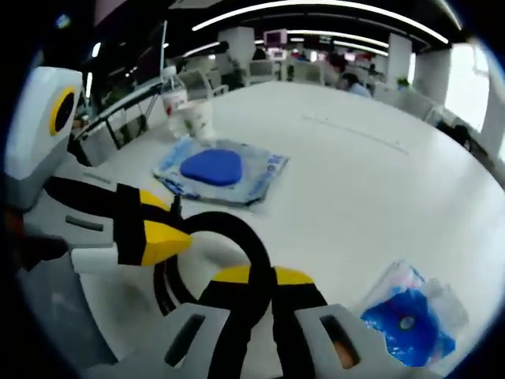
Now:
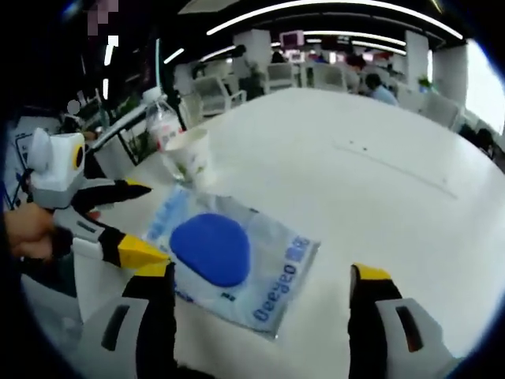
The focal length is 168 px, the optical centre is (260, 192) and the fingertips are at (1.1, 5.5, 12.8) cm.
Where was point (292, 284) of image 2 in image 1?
[273, 173]
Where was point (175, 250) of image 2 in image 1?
[184, 172]
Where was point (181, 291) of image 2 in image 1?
[190, 193]
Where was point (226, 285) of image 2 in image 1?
[225, 183]
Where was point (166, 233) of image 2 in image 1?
[175, 165]
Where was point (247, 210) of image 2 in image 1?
[239, 144]
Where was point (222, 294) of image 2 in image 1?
[222, 189]
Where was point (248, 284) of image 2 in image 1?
[241, 181]
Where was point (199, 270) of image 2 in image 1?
[204, 179]
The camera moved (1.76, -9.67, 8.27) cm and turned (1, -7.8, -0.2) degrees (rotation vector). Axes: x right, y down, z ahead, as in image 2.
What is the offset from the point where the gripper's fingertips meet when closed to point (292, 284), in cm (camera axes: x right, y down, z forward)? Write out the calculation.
In image 1: (273, 173)
Lens distortion: too large to triangulate
Depth by eye ≈ 12.3 cm
Right of the camera ≈ 2.7 cm
Down from the camera ≈ 7.6 cm
Offset = (right, down, depth) - fingertips = (2.7, 7.6, 12.3) - (1.1, 5.5, 12.8) = (1.6, 2.1, -0.5) cm
If I closed now, would that point be between the fingertips? no
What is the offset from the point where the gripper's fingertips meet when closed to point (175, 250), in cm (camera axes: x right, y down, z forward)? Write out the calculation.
In image 1: (184, 172)
Lens distortion: too large to triangulate
Depth by eye ≈ 17.3 cm
Right of the camera ≈ -10.1 cm
Down from the camera ≈ 6.9 cm
Offset = (right, down, depth) - fingertips = (-10.1, 6.9, 17.3) - (1.1, 5.5, 12.8) = (-11.2, 1.4, 4.5) cm
If I closed now, would that point be between the fingertips? no
